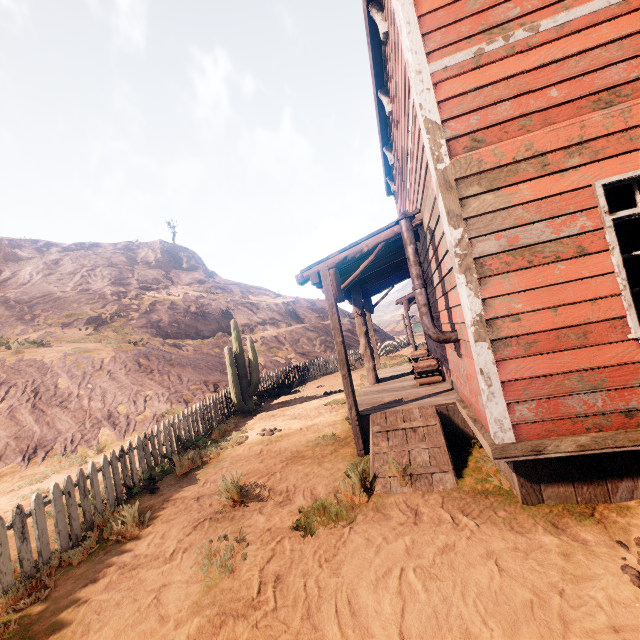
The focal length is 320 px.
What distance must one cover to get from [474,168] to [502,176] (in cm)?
28

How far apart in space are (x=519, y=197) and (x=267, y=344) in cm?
2206

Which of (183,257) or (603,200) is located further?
(183,257)

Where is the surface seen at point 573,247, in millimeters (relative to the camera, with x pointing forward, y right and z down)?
(3092, 2449, -700)

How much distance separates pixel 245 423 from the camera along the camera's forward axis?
10008 millimetres

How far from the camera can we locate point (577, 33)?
312 centimetres

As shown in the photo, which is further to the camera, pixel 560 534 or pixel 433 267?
pixel 433 267

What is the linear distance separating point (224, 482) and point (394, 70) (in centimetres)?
644

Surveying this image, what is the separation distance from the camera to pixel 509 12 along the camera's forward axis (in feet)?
10.7

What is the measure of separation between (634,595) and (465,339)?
2.33m

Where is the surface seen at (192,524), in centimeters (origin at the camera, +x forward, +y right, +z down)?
(430, -171, 275)

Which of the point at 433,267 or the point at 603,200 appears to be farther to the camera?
the point at 433,267

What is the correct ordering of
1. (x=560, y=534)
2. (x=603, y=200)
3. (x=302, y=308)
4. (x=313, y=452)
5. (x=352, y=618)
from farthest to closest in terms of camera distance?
(x=302, y=308)
(x=313, y=452)
(x=603, y=200)
(x=560, y=534)
(x=352, y=618)

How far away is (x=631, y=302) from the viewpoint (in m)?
2.94

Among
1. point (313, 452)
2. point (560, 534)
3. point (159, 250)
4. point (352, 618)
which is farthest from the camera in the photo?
point (159, 250)

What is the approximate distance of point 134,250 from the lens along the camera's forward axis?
44.0 meters

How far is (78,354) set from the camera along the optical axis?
14.1m

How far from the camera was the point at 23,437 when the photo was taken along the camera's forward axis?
31.7 ft

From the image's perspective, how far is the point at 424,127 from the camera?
342cm

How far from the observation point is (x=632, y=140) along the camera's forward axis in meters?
2.99

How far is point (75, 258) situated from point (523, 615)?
149 ft

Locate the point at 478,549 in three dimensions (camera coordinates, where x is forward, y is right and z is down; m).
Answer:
(2.83, 1.40, 2.03)

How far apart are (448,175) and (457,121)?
59cm
